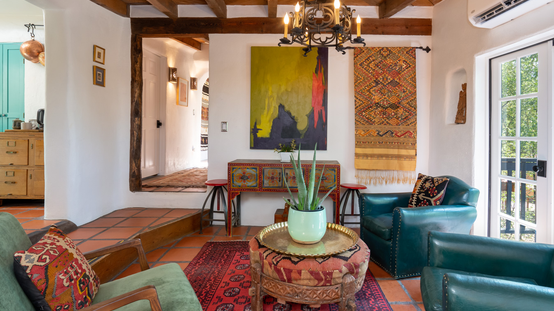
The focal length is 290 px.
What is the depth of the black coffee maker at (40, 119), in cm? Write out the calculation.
Endpoints: (41, 108), (40, 129)
Real size ≈ 28.0 cm
Apparent size = √((41 − 40)² + (129 − 108)²) = 21 px
Distance = focal length × real size ÷ apparent size = 290 × 28.0 ÷ 21 = 386.7 cm
